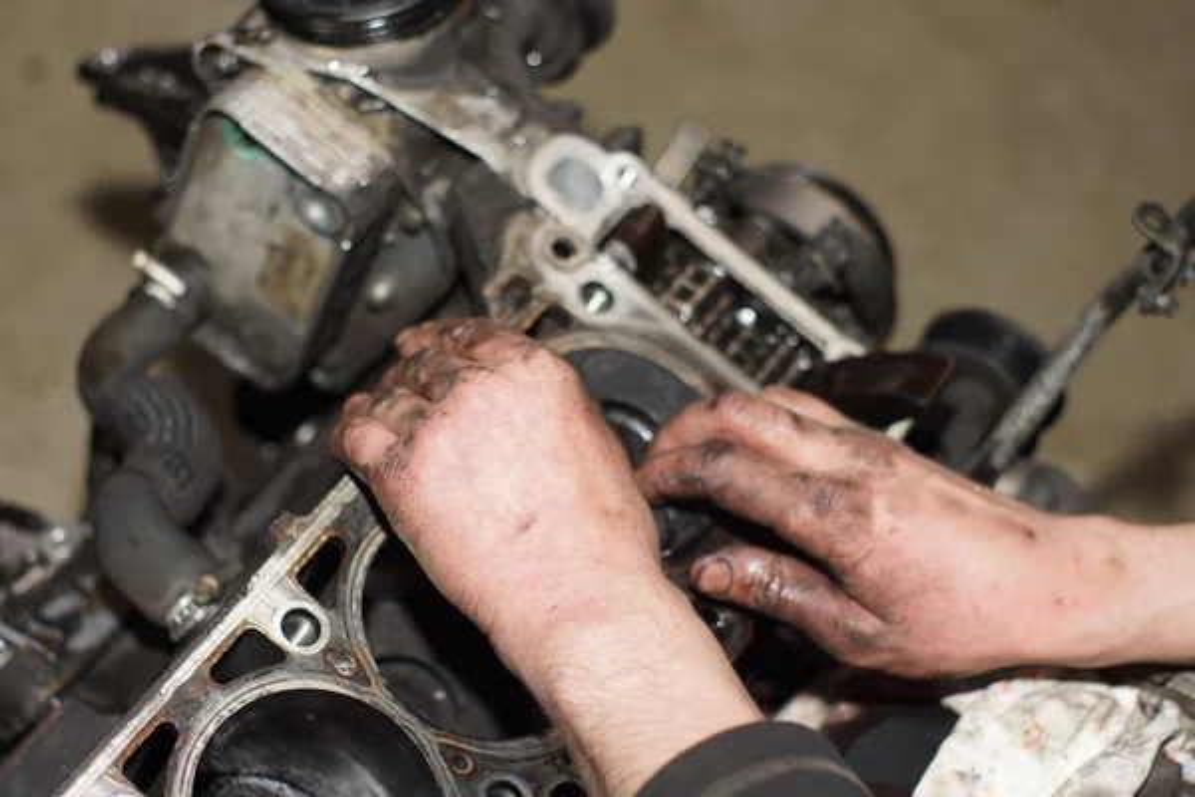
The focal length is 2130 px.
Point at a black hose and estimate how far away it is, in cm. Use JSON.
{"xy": [150, 455], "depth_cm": 76.8}
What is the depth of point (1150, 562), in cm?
65.5
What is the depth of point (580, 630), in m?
0.583
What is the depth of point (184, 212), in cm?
76.5
